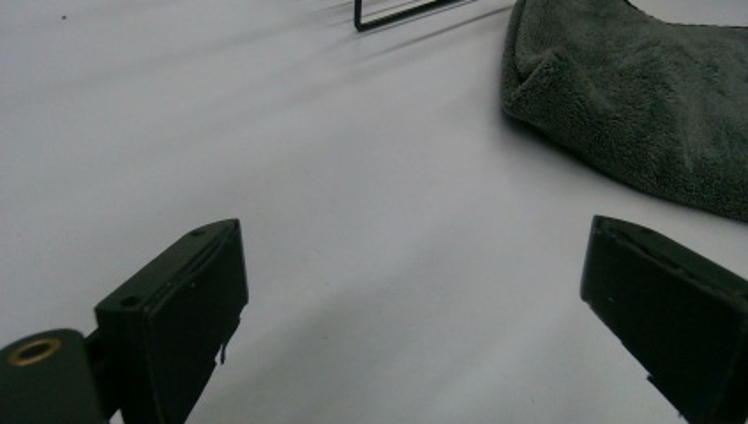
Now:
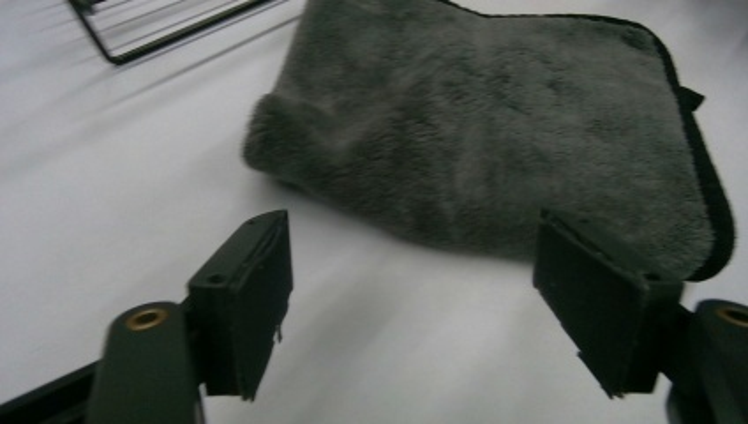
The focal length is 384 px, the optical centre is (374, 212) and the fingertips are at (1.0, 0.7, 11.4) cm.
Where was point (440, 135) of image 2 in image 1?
[679, 101]
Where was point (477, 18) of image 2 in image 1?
[663, 24]
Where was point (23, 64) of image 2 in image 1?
[286, 24]
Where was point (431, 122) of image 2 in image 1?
[673, 89]
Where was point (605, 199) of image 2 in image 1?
out of view
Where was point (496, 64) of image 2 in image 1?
[706, 55]
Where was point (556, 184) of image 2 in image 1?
out of view
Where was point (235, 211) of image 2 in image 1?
[483, 149]
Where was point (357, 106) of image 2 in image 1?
[591, 77]
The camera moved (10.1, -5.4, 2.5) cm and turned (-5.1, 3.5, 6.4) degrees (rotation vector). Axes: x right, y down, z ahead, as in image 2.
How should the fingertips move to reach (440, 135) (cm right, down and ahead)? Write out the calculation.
In image 1: (679, 101)
Lens distortion: small
Without the rotation = (679, 101) rotated by (5.1, -3.5, -6.4) degrees = (636, 37)
Parallax in x = 636 - 440 = 196 px
Pixels from centre = 636 - 374 = 262 px
Depth = (focal length * move right - pixels from centre * move ahead) / parallax = (384 * 10.1 - 262 * 2.5) / 196 = (3878.4 - 655) / 196 = 3223.4 / 196 = 16.4 cm
Right of the camera = (x - centre x) * depth / focal length = (440 - 374) * 16.4 / 384 = 2.8 cm
Down from the camera = (y - centre y) * depth / focal length = (135 - 212) * 16.4 / 384 = -3.3 cm
Offset = (right, down, depth) - fingertips = (2.8, -3.3, 16.4) - (1.0, 0.7, 11.4) = (1.8, -4.0, 5.0) cm
Is that point where the fingertips would close? no
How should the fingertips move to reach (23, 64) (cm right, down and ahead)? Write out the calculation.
In image 1: (286, 24)
Lens distortion: small
Without the rotation = (286, 24) rotated by (5.1, -3.5, -6.4) degrees = (232, -11)
Parallax in x = 232 - 23 = 209 px
Pixels from centre = 232 - 374 = -142 px
Depth = (focal length * move right - pixels from centre * move ahead) / parallax = (384 * 10.1 - (-142) * 2.5) / 209 = (3878.4 - (-355)) / 209 = 4233.4 / 209 = 20.3 cm
Right of the camera: about -18.7 cm
Down from the camera: about -7.9 cm
Offset = (right, down, depth) - fingertips = (-18.7, -7.9, 20.3) - (1.0, 0.7, 11.4) = (-19.7, -8.6, 8.9) cm
Is that point where the fingertips would close? no
